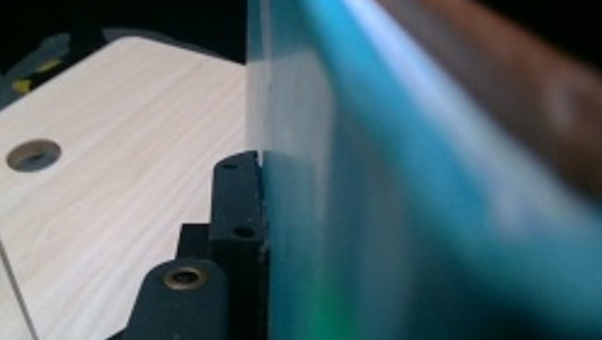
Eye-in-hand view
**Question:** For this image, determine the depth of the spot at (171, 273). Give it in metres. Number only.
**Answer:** 0.075

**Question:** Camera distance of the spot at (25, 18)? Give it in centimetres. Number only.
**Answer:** 162.4

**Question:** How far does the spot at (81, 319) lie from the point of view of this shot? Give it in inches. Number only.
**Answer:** 13.3

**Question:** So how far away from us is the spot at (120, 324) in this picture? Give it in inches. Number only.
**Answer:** 13.3

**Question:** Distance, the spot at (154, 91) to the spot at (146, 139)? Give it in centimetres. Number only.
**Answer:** 9.1

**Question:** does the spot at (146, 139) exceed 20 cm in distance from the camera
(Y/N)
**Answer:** Y

